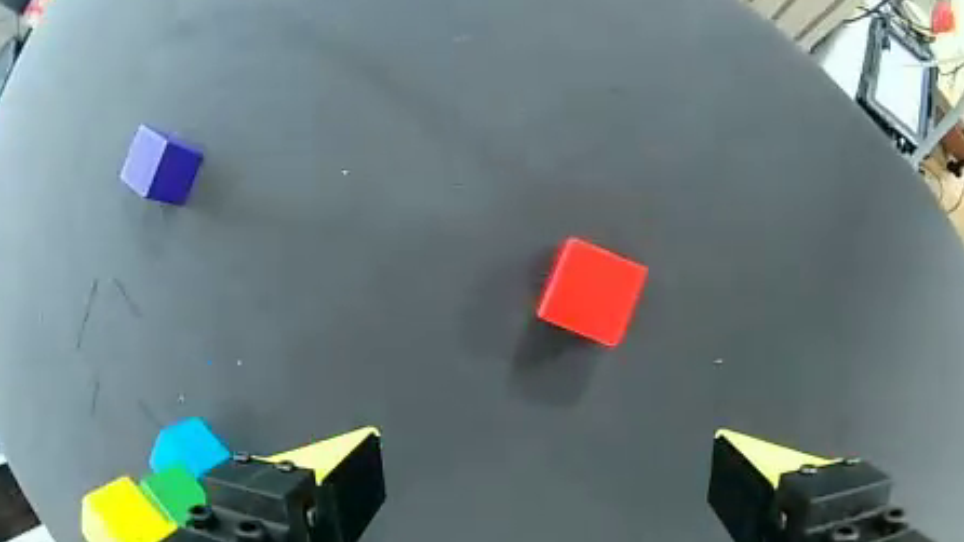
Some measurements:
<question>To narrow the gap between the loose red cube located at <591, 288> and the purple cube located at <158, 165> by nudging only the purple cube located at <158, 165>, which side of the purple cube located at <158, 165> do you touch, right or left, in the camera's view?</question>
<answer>left</answer>
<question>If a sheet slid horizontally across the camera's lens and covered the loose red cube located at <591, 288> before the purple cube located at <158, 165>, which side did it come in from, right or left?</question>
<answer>right</answer>
